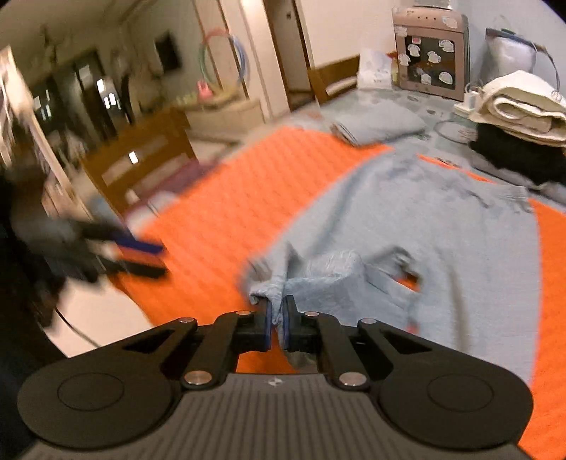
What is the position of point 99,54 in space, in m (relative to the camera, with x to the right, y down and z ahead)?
(-3.240, -3.349, 3.005)

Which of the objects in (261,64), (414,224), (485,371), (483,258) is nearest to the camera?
(485,371)

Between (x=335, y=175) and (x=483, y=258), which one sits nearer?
(x=483, y=258)

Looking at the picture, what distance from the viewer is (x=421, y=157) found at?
0.446 m

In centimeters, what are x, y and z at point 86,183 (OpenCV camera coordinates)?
(-198.4, -57.6, 215.2)

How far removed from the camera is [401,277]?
0.278m

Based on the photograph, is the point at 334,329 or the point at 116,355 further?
the point at 334,329

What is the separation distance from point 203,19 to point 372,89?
9.195 feet

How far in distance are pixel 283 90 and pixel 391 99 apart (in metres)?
2.497

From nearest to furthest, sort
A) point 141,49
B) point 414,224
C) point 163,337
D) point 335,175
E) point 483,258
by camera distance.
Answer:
1. point 163,337
2. point 483,258
3. point 414,224
4. point 335,175
5. point 141,49

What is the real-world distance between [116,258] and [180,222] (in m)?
0.289

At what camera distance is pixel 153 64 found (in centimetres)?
326.9

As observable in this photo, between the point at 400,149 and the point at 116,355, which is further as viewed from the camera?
the point at 400,149

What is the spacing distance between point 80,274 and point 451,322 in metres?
0.348

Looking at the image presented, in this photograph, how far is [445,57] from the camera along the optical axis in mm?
609

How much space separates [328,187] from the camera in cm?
41.7

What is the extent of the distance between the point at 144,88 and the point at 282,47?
2385 mm

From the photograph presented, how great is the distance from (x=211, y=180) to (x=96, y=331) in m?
1.261

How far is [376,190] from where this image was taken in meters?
0.403

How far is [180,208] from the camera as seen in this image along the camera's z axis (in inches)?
19.64

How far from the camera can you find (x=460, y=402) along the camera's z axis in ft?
0.132

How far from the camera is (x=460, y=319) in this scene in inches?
8.80

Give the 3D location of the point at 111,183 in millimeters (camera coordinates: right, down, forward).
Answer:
(-591, -199, 780)
